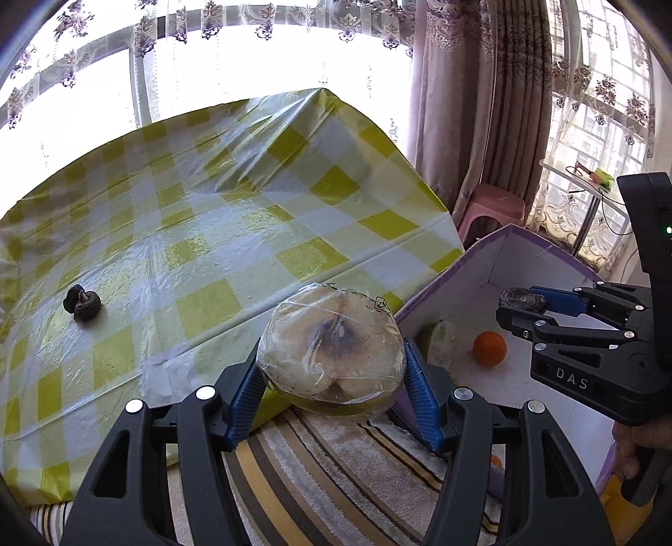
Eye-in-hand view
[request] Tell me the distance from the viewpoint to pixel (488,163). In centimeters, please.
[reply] 124.2
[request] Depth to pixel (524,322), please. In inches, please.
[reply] 5.5
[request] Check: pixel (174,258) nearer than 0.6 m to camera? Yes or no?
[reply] Yes
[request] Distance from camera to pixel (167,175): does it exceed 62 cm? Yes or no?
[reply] No
